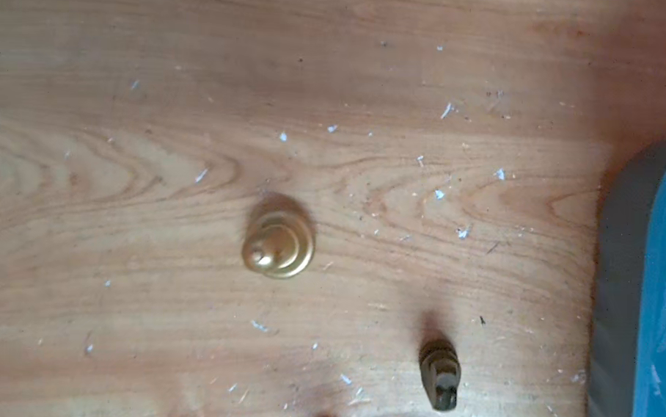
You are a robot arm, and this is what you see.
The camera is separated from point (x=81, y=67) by 21cm.
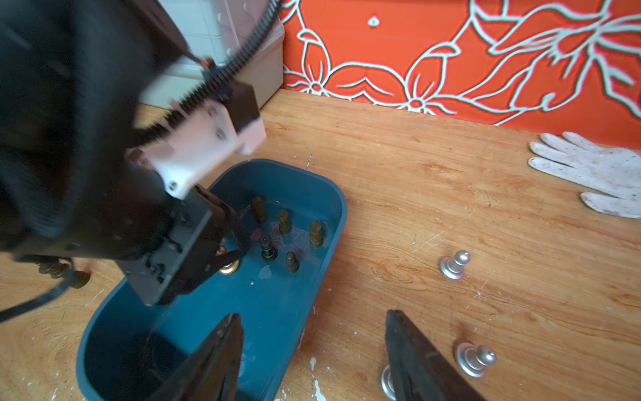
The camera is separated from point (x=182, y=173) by 15cm.
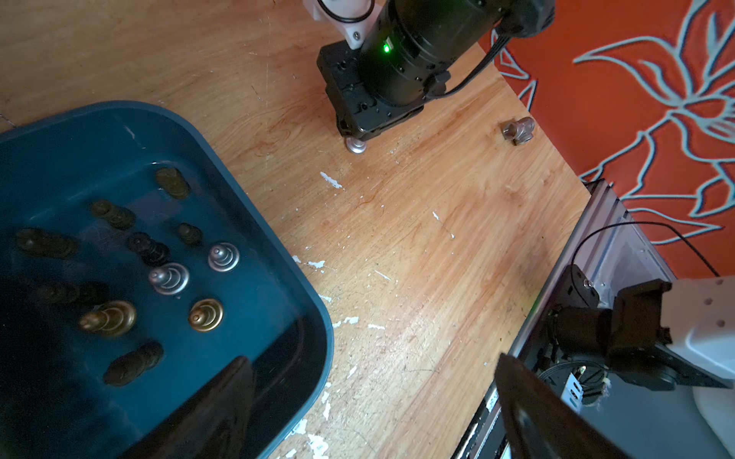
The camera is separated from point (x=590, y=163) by 50cm.
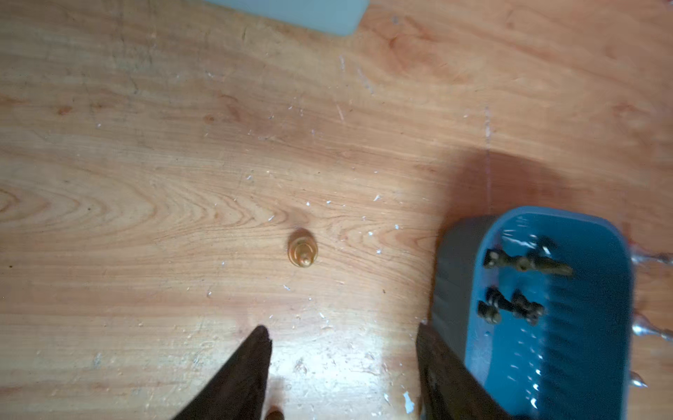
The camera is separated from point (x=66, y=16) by 17cm.
